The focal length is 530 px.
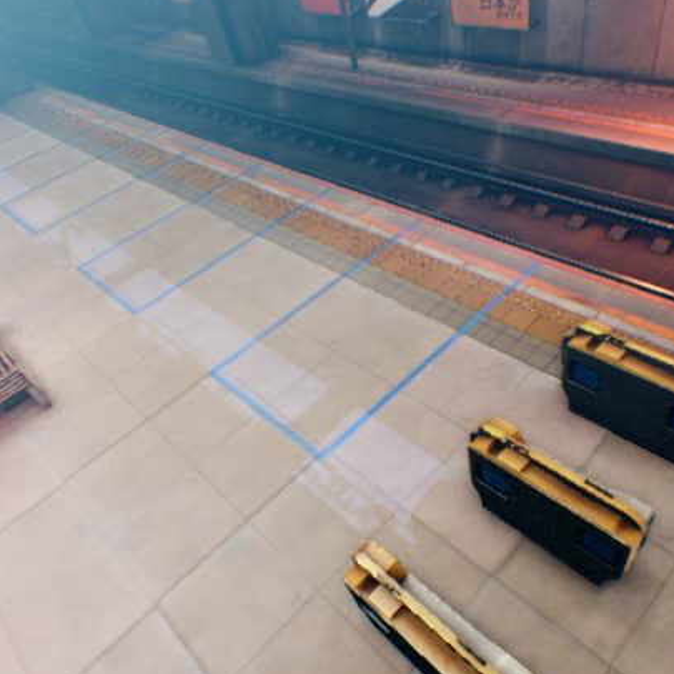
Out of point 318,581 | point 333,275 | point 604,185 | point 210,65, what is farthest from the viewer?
point 210,65

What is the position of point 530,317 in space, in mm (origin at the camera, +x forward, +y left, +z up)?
(8859, -3314, 312)

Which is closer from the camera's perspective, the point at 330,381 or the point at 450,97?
the point at 330,381

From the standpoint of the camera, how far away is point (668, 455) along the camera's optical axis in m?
6.19

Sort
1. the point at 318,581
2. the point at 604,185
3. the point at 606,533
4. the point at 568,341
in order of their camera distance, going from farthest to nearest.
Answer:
the point at 604,185 > the point at 568,341 > the point at 318,581 > the point at 606,533

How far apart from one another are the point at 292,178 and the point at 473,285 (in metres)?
7.00

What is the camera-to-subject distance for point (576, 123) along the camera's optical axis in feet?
44.3

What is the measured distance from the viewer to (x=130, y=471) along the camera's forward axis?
28.0ft

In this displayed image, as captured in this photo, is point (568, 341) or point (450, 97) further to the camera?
point (450, 97)

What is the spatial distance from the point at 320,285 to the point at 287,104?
1306cm

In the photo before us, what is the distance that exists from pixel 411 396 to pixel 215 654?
438 cm

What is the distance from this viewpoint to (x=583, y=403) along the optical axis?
22.6 feet

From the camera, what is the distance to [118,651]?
638 centimetres

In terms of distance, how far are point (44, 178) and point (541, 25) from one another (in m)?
15.7

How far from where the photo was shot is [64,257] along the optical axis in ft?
47.7

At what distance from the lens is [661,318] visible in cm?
810

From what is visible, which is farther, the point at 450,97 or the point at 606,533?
the point at 450,97

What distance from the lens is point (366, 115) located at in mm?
18533

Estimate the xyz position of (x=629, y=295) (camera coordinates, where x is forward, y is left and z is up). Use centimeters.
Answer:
(866, -498, 69)

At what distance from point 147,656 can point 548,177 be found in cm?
1357

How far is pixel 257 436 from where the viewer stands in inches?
331

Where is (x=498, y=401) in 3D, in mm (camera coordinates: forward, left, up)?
(7674, -2432, -988)

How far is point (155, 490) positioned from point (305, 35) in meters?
20.6
